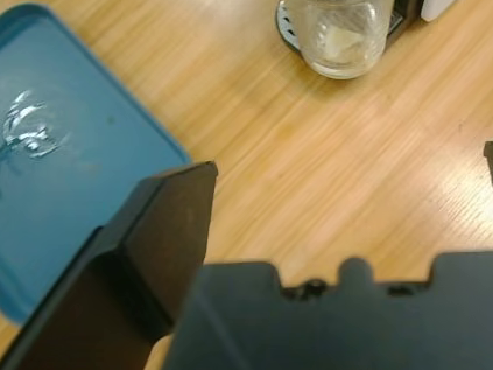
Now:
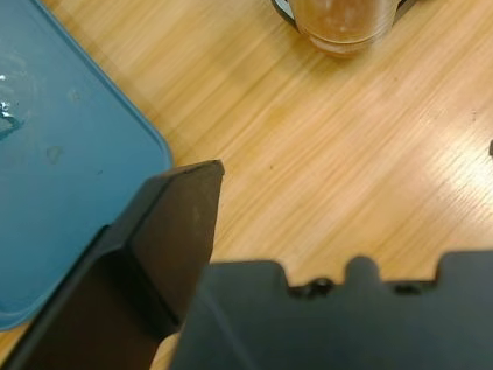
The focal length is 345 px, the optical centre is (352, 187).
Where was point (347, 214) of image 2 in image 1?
[350, 216]
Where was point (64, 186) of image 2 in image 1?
[97, 198]
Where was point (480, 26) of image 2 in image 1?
[462, 50]
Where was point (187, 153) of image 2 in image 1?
hidden
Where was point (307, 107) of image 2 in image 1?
[311, 124]
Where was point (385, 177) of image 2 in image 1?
[382, 183]
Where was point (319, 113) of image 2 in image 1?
[323, 129]
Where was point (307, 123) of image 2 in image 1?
[312, 137]
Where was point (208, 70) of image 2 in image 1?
[225, 95]
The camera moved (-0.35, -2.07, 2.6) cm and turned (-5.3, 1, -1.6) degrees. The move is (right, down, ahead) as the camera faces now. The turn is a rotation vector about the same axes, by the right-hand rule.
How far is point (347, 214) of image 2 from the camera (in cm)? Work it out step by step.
In image 1: (350, 216)
Lens distortion: small
Corrected for the turn = (350, 216) rotated by (5.3, -1, 1.6) degrees = (344, 184)
Parallax in y = 184 - 214 = -30 px
Pixels from centre = 184 - 187 = -3 px
Depth = (focal length * move down - pixels from centre * move ahead) / parallax = (345 * (-2.07) - (-3) * 2.6) / (-30) = (-714.15 - (-7.8)) / (-30) = -706.35 / (-30) = 23.5 cm
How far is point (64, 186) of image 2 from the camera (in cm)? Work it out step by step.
In image 1: (97, 198)
Lens distortion: small
Corrected for the turn = (97, 198) rotated by (5.3, -1, 1.6) degrees = (87, 159)
Parallax in y = 159 - 186 = -27 px
Pixels from centre = 159 - 187 = -28 px
Depth = (focal length * move down - pixels from centre * move ahead) / parallax = (345 * (-2.07) - (-28) * 2.6) / (-27) = (-714.15 - (-72.8)) / (-27) = -641.35 / (-27) = 23.8 cm
